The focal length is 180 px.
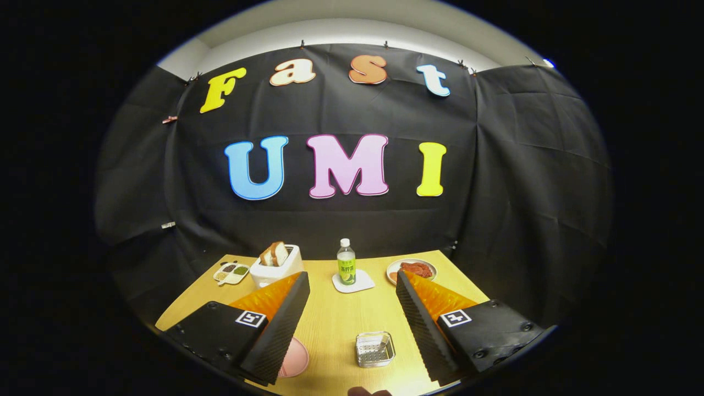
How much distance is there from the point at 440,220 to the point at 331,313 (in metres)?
0.72

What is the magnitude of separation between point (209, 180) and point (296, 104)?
0.60 metres

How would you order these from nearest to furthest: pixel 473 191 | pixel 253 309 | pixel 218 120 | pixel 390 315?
pixel 253 309 → pixel 390 315 → pixel 218 120 → pixel 473 191

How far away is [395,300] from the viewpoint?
19.80 inches

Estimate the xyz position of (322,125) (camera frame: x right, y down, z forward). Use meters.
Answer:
(-0.148, -0.390, 0.691)

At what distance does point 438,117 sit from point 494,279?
3.296 ft

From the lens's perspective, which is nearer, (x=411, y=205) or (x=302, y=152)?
(x=302, y=152)

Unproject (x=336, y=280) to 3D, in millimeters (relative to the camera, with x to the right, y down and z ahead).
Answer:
(-76, 325, 621)

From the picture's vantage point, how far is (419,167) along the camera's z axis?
0.79 metres

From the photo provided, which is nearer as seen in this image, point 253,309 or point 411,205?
point 253,309

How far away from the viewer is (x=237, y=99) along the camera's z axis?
1.943 feet

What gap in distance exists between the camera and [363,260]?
812mm

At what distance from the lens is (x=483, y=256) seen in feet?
2.50

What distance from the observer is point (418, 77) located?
67.0 cm

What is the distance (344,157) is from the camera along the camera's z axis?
733mm

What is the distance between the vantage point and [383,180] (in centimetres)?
77.9

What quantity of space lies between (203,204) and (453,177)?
1.34m

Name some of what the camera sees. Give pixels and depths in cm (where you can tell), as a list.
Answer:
- round pink plate [296, 357]
- pale wooden desk [330, 324]: 39.6 cm
- small divided tray [231, 272]: 61.6 cm
- small square wire cutlery holder [375, 349]
- green label [346, 263]: 55.6 cm
- white square coaster [359, 284]: 59.4 cm
